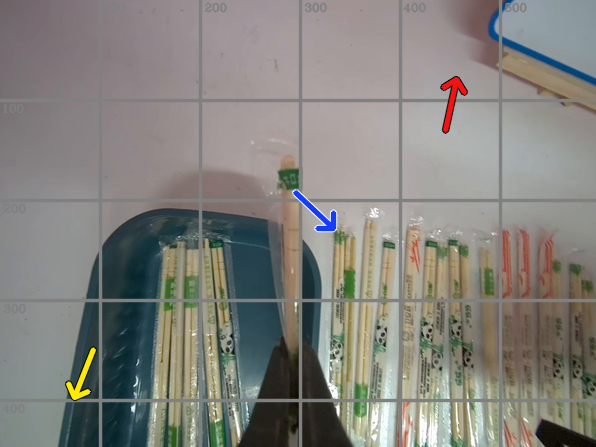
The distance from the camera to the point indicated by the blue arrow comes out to 10 inches.
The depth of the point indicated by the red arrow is 12 inches.
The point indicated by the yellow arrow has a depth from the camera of 6 inches.
